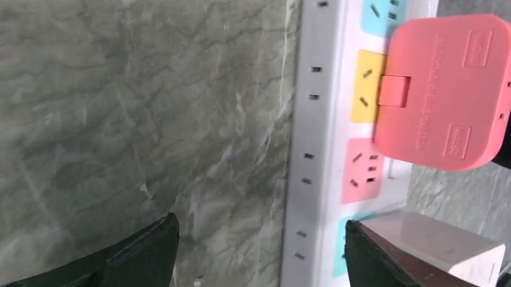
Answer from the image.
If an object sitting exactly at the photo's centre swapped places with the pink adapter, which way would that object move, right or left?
right

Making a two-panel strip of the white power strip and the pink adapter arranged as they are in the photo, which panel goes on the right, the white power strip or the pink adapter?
the pink adapter

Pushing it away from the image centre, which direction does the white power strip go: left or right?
right

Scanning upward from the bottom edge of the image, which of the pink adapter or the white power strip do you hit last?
the white power strip

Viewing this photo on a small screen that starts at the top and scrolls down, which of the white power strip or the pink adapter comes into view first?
the white power strip

